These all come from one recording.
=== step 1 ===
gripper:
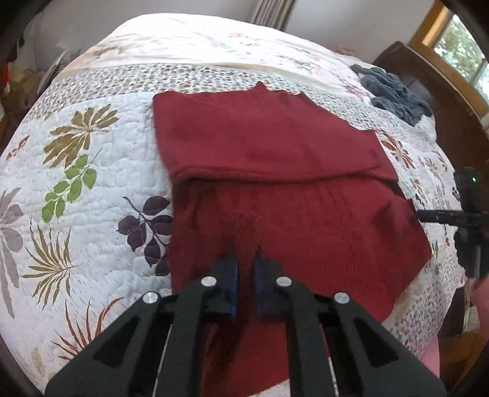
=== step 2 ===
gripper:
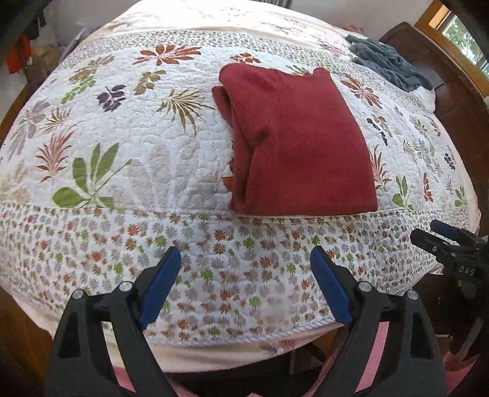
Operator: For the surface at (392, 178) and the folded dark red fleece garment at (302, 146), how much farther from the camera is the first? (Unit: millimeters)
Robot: 92 mm
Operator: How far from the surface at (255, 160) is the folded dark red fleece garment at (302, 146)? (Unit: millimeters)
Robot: 77 mm
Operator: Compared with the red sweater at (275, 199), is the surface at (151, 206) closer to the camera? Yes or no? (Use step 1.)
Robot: yes
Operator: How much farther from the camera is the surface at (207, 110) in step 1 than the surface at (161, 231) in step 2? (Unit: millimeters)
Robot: 71 mm
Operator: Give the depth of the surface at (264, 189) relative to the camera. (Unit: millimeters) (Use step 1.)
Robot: 211 mm
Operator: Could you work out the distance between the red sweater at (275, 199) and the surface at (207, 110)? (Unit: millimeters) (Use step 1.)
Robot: 172 mm
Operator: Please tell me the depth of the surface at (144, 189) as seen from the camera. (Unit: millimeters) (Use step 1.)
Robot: 176 mm
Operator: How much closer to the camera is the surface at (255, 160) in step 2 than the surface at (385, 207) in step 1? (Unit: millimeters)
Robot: 76 mm
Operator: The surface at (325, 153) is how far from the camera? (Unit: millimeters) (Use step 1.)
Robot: 286 mm
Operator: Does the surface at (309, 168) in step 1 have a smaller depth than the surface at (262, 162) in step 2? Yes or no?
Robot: no
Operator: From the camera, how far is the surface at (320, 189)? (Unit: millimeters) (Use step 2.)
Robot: 221 mm
